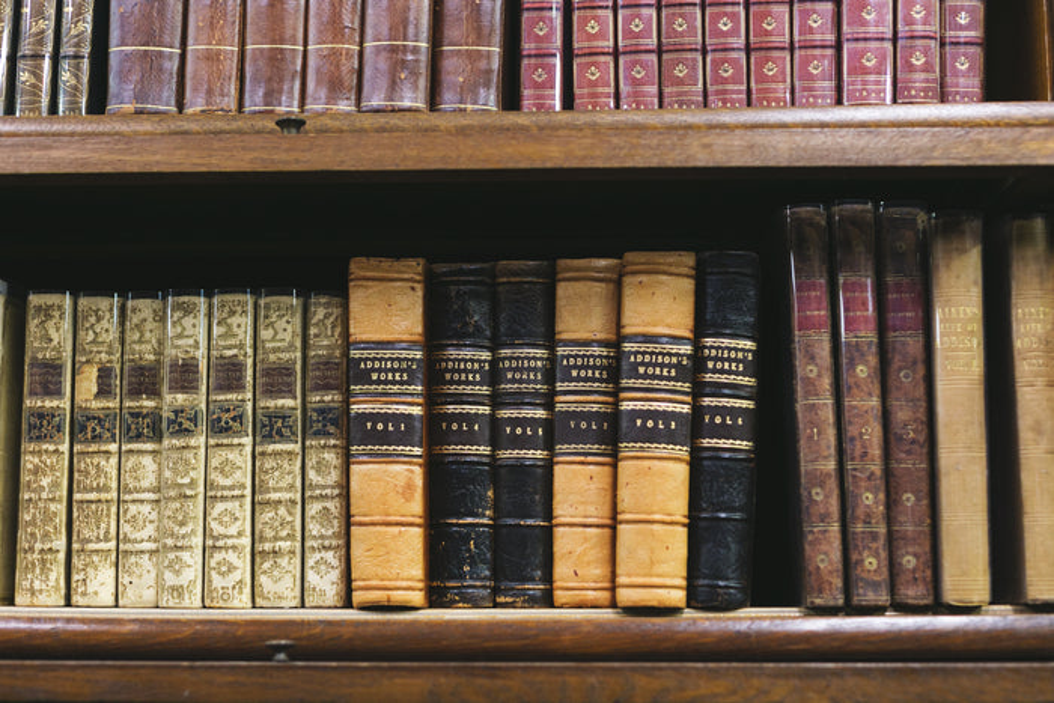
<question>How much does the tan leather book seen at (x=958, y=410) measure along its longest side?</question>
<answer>20 cm</answer>
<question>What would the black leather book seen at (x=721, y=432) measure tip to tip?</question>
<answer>19 cm</answer>
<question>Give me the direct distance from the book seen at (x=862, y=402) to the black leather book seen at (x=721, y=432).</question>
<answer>7 cm</answer>
